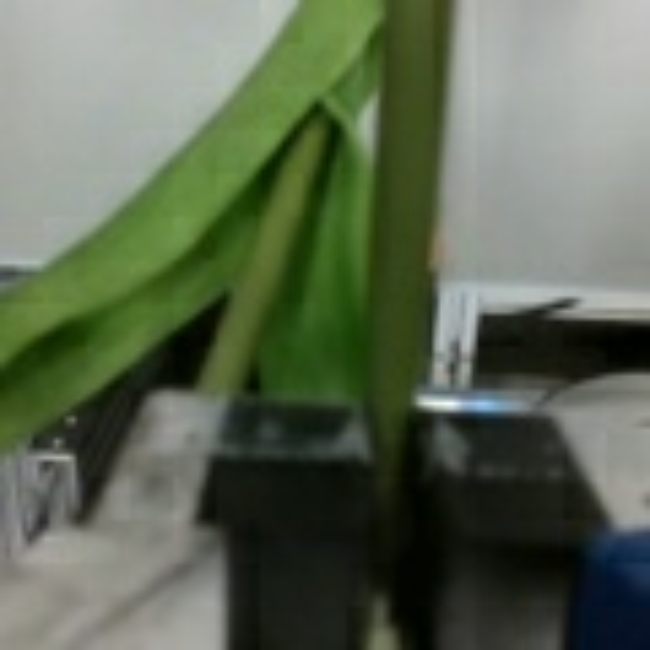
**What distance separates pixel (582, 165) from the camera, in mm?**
Approximately 308 mm.

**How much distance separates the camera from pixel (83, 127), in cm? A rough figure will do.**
Approximately 31 cm.

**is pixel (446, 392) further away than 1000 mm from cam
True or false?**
False.

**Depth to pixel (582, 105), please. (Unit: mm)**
Approximately 299 mm.

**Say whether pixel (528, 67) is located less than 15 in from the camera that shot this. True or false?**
True.

